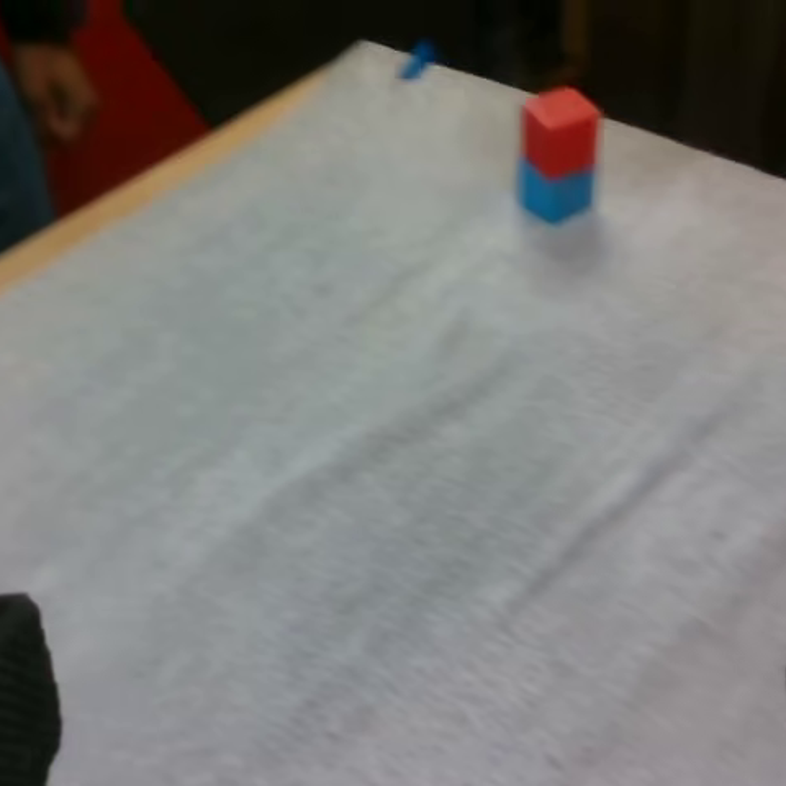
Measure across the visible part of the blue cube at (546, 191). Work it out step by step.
Actual size: about 5.2 cm
Edge pixels: (520, 186), (592, 200)
Size in the image = sqrt((592 - 520)^2 + (200 - 186)^2) = 73 px
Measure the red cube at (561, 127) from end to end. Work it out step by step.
Actual size: about 5.9 cm
Edge pixels: (561, 89), (561, 176)
Size in the image = 176 - 89 = 87 px
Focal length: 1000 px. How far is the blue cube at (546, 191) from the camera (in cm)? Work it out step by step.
Depth = focal length * actual size / size in the image = 1000 * 5.2 / 73 = 71.2 cm
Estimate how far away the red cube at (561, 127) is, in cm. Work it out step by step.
Depth = focal length * actual size / size in the image = 1000 * 5.9 / 87 = 67.8 cm
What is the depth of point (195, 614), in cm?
50.9
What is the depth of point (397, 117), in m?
0.843
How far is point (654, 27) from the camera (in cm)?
183.1
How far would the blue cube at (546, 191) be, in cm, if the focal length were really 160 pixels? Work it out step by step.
Depth = focal length * actual size / size in the image = 160 * 5.2 / 73 = 11.4 cm
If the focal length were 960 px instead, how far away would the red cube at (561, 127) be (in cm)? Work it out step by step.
Depth = focal length * actual size / size in the image = 960 * 5.9 / 87 = 65.1 cm
